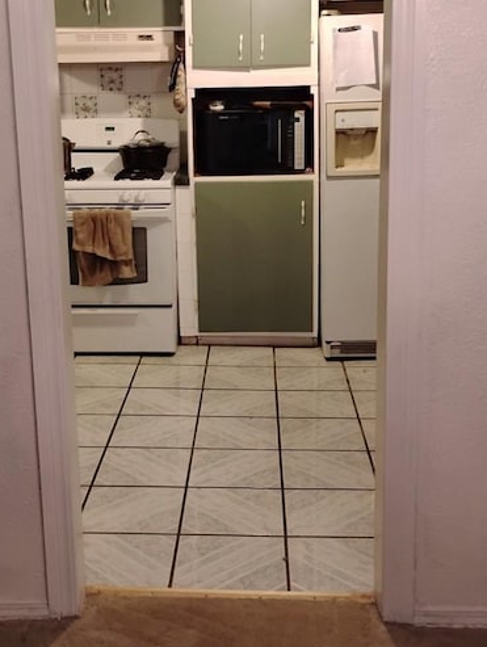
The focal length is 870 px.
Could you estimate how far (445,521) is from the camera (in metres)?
2.30

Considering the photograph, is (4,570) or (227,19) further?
(227,19)

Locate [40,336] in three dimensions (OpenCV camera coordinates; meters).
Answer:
(-0.51, 0.03, 2.18)

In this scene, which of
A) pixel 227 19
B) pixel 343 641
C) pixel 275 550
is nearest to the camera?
pixel 343 641

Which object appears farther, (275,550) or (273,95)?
(273,95)

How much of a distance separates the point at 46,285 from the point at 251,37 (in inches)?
99.6

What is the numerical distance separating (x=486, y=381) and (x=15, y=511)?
126 cm

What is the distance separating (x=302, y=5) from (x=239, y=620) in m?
2.99

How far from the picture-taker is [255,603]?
8.02 feet

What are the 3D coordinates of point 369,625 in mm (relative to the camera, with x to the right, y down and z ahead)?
(330, 793, 2358)

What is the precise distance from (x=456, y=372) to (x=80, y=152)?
3.16 m

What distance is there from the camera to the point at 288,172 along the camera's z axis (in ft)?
14.4

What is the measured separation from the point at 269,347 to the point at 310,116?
4.04 feet

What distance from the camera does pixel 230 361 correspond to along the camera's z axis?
4449mm

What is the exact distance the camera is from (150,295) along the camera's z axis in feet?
14.6

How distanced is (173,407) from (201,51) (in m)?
1.77

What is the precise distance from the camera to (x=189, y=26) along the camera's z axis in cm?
423

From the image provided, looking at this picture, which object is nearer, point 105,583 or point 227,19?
point 105,583

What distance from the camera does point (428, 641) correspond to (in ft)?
7.55

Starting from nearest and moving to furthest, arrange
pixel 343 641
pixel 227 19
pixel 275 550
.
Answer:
pixel 343 641, pixel 275 550, pixel 227 19

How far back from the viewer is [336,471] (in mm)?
3237

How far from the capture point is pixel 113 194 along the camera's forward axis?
14.2 ft

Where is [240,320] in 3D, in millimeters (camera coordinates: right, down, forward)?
(-15, -16, 4613)
